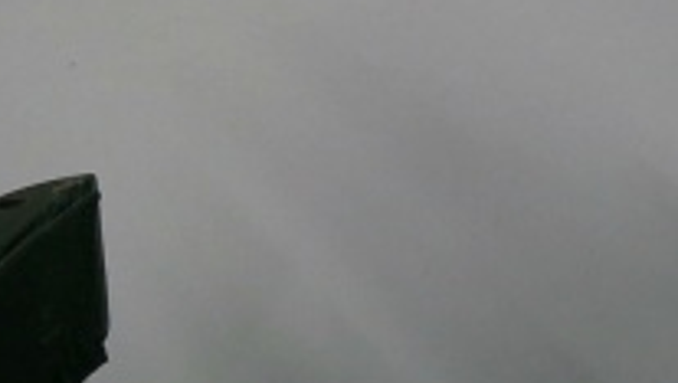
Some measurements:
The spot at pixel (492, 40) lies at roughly 17.0 cm from the camera.
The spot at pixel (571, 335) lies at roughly 13.1 cm from the camera.
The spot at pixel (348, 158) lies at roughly 15.7 cm from the camera.
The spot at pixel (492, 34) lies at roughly 17.1 cm from the camera.
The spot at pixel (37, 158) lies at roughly 16.7 cm from the camera.
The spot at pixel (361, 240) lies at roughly 14.6 cm from the camera.
